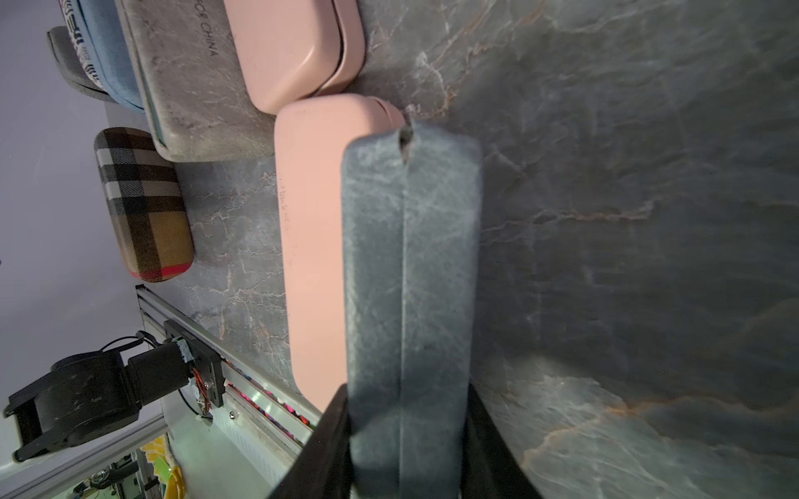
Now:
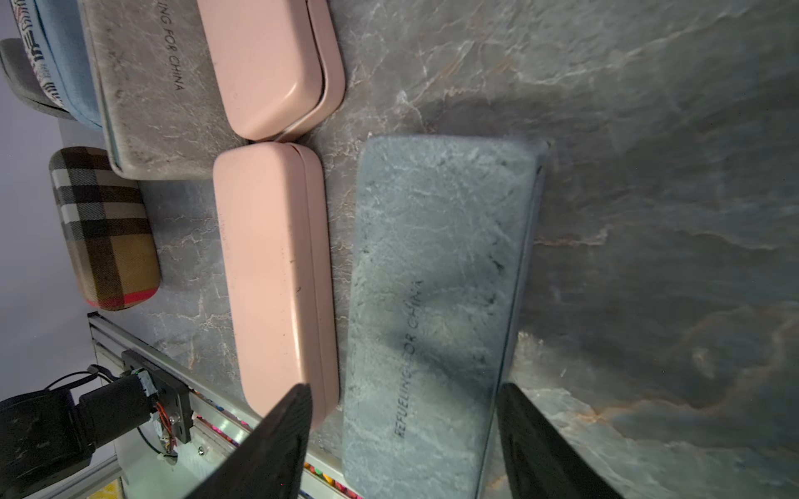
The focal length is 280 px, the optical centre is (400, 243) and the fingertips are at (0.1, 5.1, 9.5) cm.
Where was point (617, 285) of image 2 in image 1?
[662, 266]
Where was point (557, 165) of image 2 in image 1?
[596, 127]
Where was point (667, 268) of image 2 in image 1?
[727, 246]
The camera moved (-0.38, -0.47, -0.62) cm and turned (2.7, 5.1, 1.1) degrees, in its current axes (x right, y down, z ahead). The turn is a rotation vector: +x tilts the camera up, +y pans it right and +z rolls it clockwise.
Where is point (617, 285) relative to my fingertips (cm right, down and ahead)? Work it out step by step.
Match in image 1: (662, 266)
Lens distortion: small
Corrected for the turn = (662, 266) rotated by (-2.7, -5.1, -1.1) degrees = (620, 273)
Parallax in y = 273 - 285 = -12 px
Pixels from centre = 273 - 243 = 30 px
Depth = (focal length × move down - pixels from centre × move ahead) / parallax = (280 × (-0.47) - 30 × (-0.62)) / (-12) = (-131.6 - (-18.6)) / (-12) = -113 / (-12) = 9.4 cm
Right of the camera = (x - centre x) × depth / focal length = (617 - 400) × 9.4 / 280 = 7.3 cm
Down from the camera = (y - centre y) × depth / focal length = (285 - 243) × 9.4 / 280 = 1.4 cm
Offset = (right, down, depth) - fingertips = (7.3, 1.4, 9.4) - (0.1, 5.1, 9.5) = (7.2, -3.7, -0.1) cm
If I closed now, would that point be between the fingertips? no
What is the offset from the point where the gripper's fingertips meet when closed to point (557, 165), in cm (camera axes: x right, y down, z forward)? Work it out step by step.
Match in image 1: (596, 127)
Lens distortion: small
Corrected for the turn = (596, 127) rotated by (-2.7, -5.1, -1.1) degrees = (556, 145)
Parallax in y = 145 - 165 = -20 px
Pixels from centre = 145 - 243 = -98 px
Depth = (focal length × move down - pixels from centre × move ahead) / parallax = (280 × (-0.47) - (-98) × (-0.62)) / (-20) = (-131.6 - 60.76) / (-20) = -192.36 / (-20) = 9.6 cm
Right of the camera ≈ 5.4 cm
Down from the camera ≈ -2.5 cm
Offset = (right, down, depth) - fingertips = (5.4, -2.5, 9.6) - (0.1, 5.1, 9.5) = (5.3, -7.6, 0.1) cm
If I closed now, would that point be between the fingertips? no
